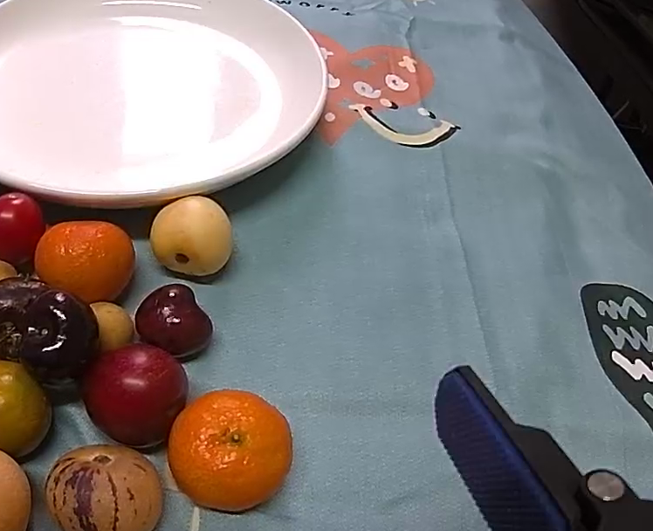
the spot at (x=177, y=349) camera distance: 21.9cm.
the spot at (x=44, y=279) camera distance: 20.8cm.
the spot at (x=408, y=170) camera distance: 33.6cm.
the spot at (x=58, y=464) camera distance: 16.0cm.
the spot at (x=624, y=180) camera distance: 38.2cm.
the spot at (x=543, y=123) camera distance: 39.2cm.
